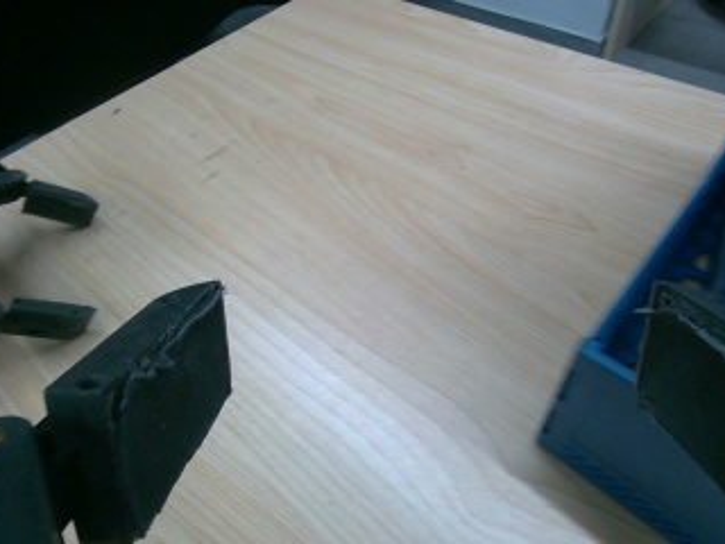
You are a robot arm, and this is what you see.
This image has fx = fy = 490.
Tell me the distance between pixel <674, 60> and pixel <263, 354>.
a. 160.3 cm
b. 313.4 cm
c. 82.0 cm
a
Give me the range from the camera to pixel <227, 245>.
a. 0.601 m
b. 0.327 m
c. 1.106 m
b
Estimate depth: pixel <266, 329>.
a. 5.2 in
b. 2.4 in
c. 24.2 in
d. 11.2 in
d
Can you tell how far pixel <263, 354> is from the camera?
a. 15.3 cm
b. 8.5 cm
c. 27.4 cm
c
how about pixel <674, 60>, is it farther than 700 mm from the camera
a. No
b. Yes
b
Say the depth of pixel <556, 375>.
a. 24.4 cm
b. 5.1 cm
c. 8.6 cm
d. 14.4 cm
a
